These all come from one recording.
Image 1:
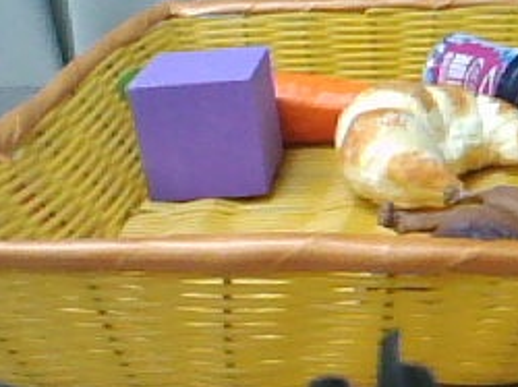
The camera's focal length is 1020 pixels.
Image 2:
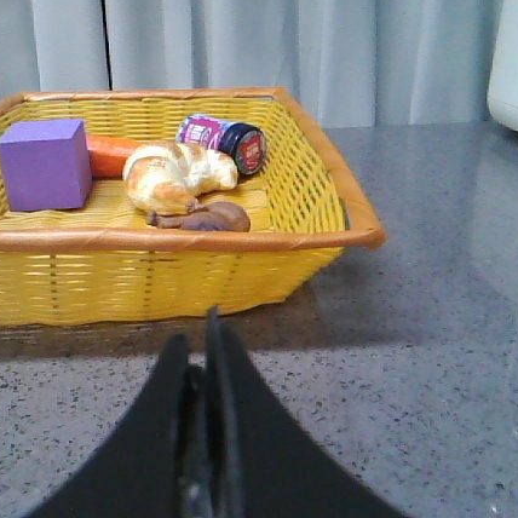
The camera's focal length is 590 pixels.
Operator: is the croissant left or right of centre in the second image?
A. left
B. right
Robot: A.
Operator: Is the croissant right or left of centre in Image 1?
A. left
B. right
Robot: B.
